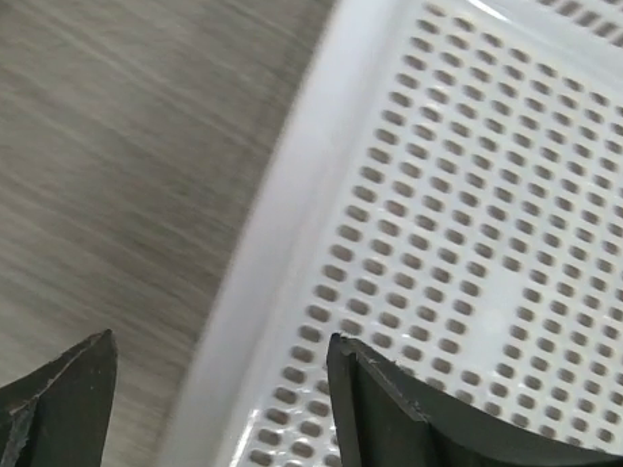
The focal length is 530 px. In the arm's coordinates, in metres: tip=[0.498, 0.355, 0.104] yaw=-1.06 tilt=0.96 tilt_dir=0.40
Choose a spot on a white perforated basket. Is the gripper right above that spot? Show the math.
White perforated basket: pixel (450, 233)
Where the gripper would land: (196, 343)
Gap right in the image ≈ 0.115 m
Gap up in the image ≈ 0.050 m
Image right, in the arm's axes = (cos(yaw), sin(yaw)) = (cos(-1.06), sin(-1.06)) = (0.489, -0.872)
Image up, in the arm's axes = (-sin(yaw), cos(yaw)) = (0.872, 0.489)
Move = gap right · image right + gap up · image up = 0.115 · (0.489, -0.872) + 0.050 · (0.872, 0.489) = (0.100, -0.076) m
Goal = tip + move = (0.498, 0.355) + (0.100, -0.076) = (0.598, 0.279) m
Length of the move = √(0.100² + (-0.076)²) = 0.126 m
Lined up (within 0.02 m)? 0.126 ≥ 0.02, so no
